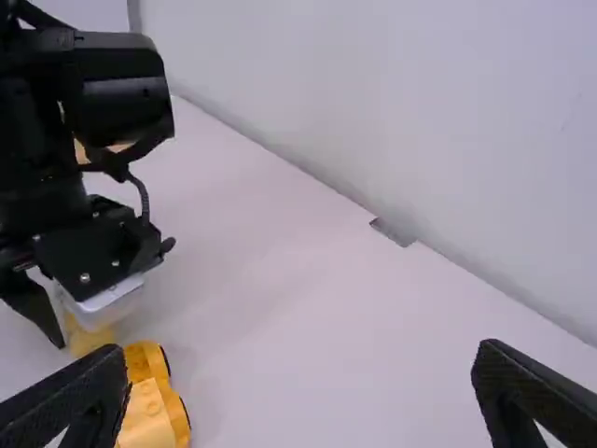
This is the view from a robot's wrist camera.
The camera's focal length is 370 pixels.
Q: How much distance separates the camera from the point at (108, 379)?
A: Roughly 86 mm from the viewpoint.
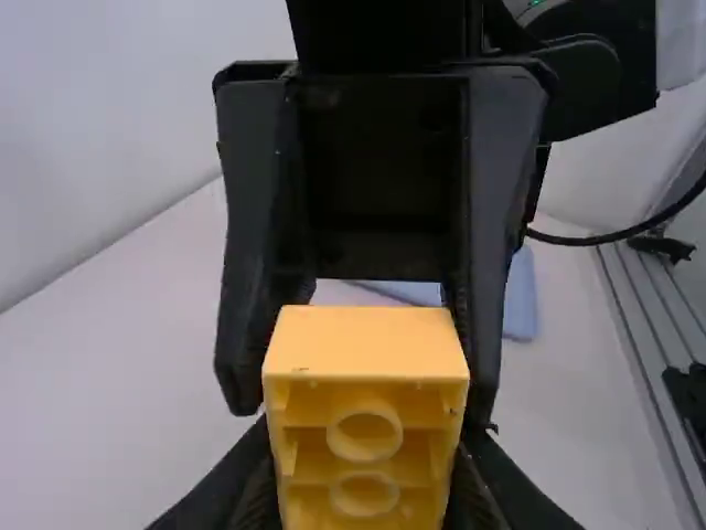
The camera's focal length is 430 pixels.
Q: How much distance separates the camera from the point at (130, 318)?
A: Roughly 446 mm from the viewpoint.
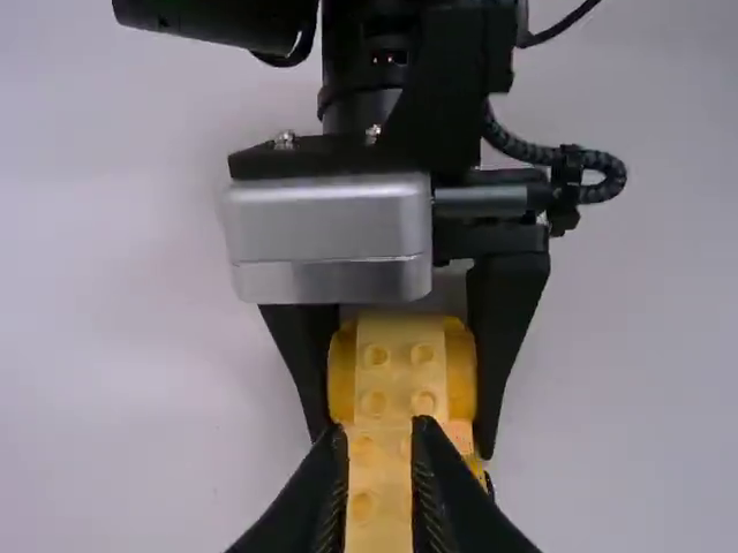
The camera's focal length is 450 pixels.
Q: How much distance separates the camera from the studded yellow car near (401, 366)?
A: Roughly 156 mm from the viewpoint.
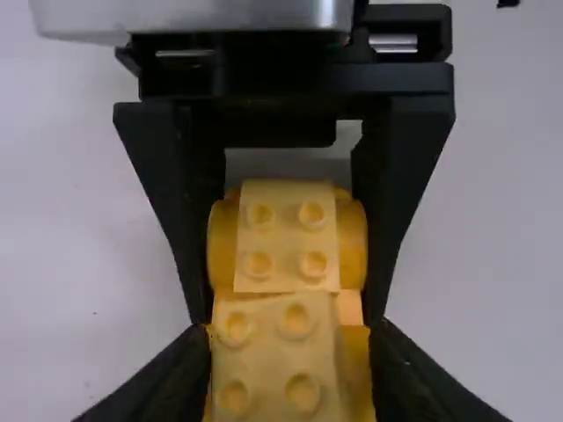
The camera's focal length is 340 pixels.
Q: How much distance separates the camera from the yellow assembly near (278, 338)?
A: Roughly 87 mm from the viewpoint.
